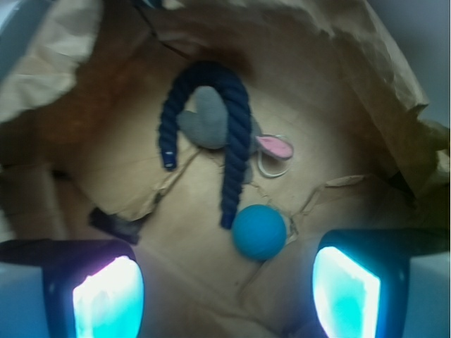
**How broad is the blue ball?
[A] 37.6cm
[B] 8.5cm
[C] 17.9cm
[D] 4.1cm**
[D]

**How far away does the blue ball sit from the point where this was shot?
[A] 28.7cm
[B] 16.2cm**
[B]

